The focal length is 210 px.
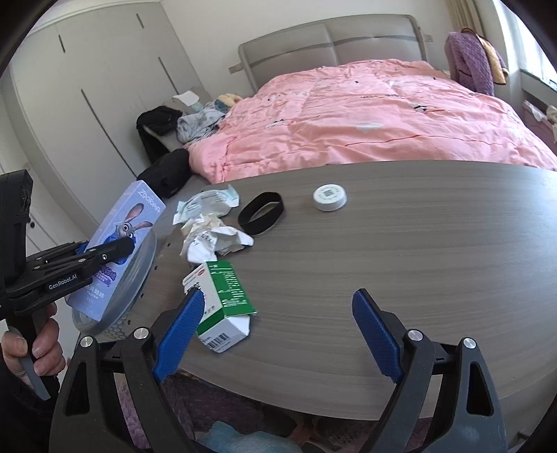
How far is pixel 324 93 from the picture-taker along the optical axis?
97.1cm

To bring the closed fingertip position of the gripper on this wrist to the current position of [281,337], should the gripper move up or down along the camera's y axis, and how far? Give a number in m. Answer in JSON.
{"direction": "down", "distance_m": 0.053}

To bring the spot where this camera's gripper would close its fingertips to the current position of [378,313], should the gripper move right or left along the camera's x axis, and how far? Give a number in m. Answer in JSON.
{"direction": "right", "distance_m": 0.045}

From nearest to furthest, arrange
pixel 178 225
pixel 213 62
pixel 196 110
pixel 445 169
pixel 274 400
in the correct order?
pixel 274 400, pixel 445 169, pixel 178 225, pixel 196 110, pixel 213 62

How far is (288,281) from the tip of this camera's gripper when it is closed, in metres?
0.077

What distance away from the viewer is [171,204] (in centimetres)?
75.5

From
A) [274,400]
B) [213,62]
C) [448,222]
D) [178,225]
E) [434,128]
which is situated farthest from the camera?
[213,62]

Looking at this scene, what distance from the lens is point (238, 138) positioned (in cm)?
84.3

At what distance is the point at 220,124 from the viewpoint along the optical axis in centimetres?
126.9

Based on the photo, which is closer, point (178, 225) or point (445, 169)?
point (445, 169)

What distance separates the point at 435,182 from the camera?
0.218m

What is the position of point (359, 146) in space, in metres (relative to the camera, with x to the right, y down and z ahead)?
(0.200, -0.215, 0.472)

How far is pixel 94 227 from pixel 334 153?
5.234 ft

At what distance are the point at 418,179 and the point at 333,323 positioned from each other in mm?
212

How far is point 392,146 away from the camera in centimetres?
43.0

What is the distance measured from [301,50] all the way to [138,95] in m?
1.569

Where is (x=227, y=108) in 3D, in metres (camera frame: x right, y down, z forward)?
(-0.417, -1.020, 1.499)

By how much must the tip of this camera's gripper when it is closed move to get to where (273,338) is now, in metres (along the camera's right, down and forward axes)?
(-0.006, 0.055, 0.041)

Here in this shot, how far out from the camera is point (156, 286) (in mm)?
263

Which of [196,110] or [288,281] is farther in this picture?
[196,110]

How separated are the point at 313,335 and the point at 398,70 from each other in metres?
1.847

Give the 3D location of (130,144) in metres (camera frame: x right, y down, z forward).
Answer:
(-1.214, -0.726, 1.327)

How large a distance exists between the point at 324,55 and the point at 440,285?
7.200ft

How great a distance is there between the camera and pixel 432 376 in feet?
0.329

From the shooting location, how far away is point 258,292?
208 millimetres

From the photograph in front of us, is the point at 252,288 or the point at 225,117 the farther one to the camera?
the point at 225,117

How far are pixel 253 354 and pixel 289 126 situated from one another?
2.430 ft
